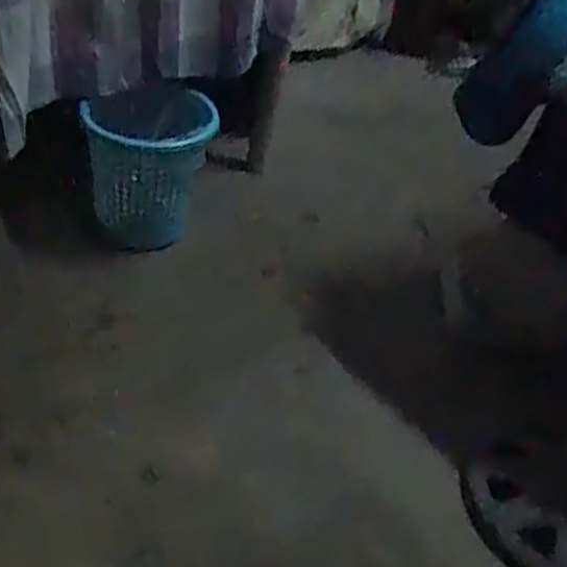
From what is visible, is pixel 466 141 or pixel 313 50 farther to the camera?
pixel 313 50

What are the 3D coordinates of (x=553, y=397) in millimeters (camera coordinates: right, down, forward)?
(350, 157, 1028)

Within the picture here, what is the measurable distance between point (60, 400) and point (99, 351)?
10.8 cm

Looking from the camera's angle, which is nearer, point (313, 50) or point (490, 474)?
point (490, 474)

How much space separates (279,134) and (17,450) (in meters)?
1.14

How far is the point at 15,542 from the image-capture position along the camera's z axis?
2.933 ft

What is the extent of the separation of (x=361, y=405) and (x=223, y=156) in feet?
2.22

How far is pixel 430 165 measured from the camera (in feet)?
4.38

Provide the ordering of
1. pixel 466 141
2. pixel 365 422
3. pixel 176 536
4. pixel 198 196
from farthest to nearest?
pixel 198 196 > pixel 466 141 > pixel 365 422 > pixel 176 536

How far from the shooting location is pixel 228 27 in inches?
49.26

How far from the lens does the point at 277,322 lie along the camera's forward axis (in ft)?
4.56

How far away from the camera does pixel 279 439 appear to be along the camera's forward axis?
1.05m

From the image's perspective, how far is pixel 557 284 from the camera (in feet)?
3.40

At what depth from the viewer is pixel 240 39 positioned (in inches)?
50.03

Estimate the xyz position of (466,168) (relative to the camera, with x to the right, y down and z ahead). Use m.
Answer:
(0.288, -0.180, 1.285)

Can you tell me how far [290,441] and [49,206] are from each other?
59.8 cm

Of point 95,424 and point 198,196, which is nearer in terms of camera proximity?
point 95,424

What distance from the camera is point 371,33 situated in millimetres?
1942

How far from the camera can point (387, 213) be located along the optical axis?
4.552ft

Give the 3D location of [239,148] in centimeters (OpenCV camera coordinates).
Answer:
(-9.8, -27.2, 153.4)

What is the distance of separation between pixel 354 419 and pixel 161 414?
296 millimetres

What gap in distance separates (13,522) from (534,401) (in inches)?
28.65

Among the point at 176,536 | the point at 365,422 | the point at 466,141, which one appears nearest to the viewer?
the point at 176,536
